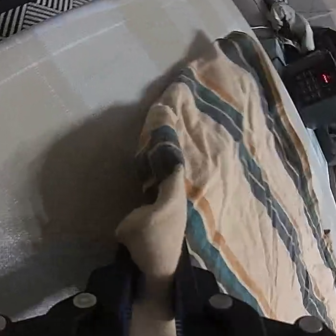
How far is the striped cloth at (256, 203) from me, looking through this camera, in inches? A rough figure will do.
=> Relative to the camera, the striped cloth at (256, 203) sits at a depth of 10 inches.
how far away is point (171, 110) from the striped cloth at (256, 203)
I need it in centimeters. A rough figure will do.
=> The actual distance between the striped cloth at (256, 203) and point (171, 110) is close to 12 centimeters.
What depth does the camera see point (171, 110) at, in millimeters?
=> From where the picture was taken, point (171, 110) is about 171 millimeters away.
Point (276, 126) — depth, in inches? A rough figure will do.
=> Point (276, 126) has a depth from the camera of 13 inches.
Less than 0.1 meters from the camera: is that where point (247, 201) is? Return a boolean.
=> False
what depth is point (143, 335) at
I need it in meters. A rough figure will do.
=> In camera coordinates, point (143, 335) has a depth of 0.11 meters.
